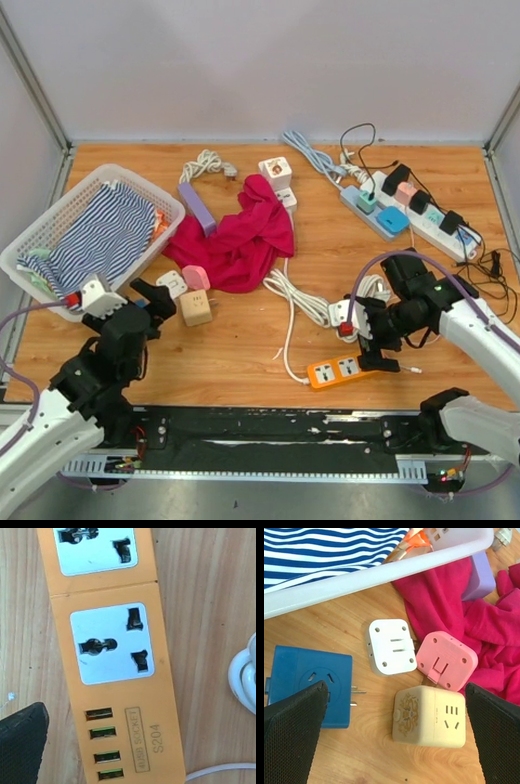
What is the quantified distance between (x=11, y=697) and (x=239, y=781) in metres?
0.136

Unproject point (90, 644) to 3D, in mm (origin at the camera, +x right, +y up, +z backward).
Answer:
(-16, 5, -186)

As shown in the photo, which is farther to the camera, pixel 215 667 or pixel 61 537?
pixel 215 667

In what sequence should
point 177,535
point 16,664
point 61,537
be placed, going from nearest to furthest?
point 61,537
point 177,535
point 16,664

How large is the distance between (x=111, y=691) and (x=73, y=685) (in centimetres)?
1.8

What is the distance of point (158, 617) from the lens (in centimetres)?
18.0

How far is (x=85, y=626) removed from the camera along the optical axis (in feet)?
0.599

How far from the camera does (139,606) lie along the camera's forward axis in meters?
0.179

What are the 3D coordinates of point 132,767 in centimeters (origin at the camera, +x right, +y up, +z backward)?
(0.3, -5.4, -19.4)

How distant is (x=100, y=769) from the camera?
196mm

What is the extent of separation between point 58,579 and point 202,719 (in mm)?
106

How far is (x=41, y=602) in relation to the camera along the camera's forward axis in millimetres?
214

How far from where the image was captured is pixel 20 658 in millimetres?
221

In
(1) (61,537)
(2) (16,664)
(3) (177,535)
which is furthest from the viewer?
(2) (16,664)

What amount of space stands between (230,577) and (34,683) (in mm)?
118

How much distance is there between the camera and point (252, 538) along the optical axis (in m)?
0.198

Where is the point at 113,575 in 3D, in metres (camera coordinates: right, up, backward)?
(-0.006, 0.035, -0.177)

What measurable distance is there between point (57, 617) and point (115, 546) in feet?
0.133

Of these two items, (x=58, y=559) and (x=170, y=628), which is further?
(x=170, y=628)

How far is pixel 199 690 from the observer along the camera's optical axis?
0.708 ft

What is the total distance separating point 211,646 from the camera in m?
0.210

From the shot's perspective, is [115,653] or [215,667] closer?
[115,653]
